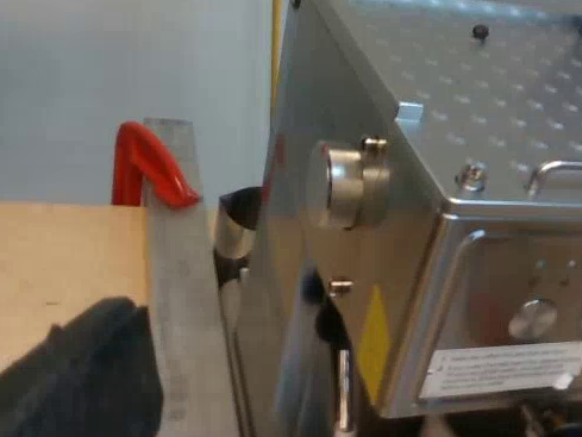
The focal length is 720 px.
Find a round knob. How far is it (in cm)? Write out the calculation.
Location: (335, 175)
Opposite edges: (330, 226), (339, 146)
Size in pixels = sqrt((339 - 330)**2 + (226 - 146)**2) = 81 px
Actual size ~ 3.4 cm
Depth = focal length * actual size / size in pixels = 720 * 3.4 / 81 = 30.2 cm
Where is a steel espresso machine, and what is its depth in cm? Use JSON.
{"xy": [501, 157], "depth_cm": 26.2}
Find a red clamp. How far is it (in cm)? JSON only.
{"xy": [141, 155], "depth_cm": 68.3}
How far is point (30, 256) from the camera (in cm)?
61.5
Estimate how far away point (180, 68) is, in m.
0.989
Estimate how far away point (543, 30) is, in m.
0.420
